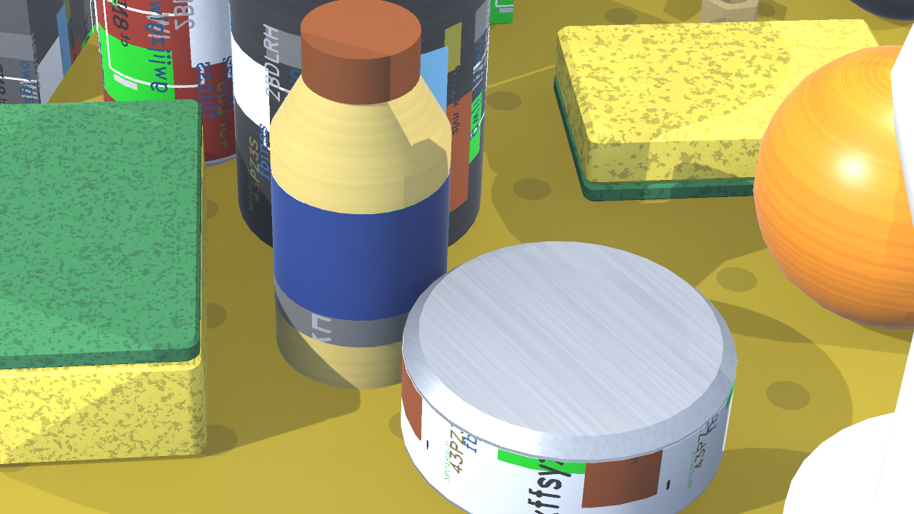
[INFO] camera-to-point (173, 91) distance: 55.5 cm
[INFO] additional distance the sponge at (683, 100) beyond the can at (565, 383): 12.6 cm
[INFO] camera-to-bottle at (356, 194) distance: 45.7 cm
[INFO] nearest pick (point (496, 247), point (404, 228)): point (404, 228)
[INFO] point (1, 173) z-depth: 50.4 cm
